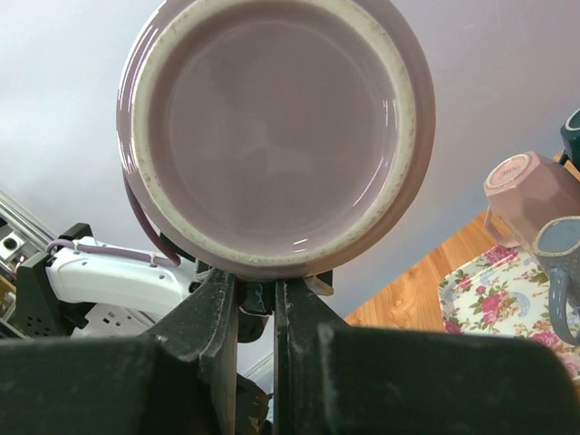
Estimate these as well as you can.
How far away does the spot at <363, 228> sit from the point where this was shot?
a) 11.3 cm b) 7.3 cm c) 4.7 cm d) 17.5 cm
a)
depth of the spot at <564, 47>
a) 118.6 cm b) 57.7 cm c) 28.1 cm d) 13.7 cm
b)
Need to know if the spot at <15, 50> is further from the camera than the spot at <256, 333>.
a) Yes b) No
a)
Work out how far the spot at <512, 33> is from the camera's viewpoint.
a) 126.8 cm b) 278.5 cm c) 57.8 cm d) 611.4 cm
c)
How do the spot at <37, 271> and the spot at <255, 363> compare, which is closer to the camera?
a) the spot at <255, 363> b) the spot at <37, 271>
b)
